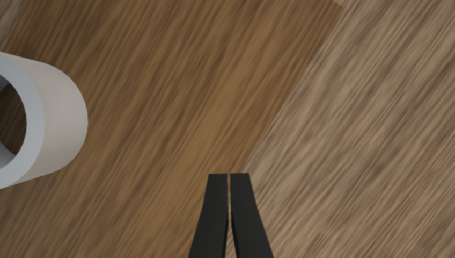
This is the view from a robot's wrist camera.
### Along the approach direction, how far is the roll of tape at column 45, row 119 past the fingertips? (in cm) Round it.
~6 cm

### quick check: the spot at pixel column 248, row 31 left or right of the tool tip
Right

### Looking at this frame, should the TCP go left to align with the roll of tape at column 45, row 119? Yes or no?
Yes

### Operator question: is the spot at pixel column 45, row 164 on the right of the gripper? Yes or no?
No

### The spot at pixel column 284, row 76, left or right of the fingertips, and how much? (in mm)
Right 49 mm

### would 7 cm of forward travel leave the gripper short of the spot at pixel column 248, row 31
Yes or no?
Yes

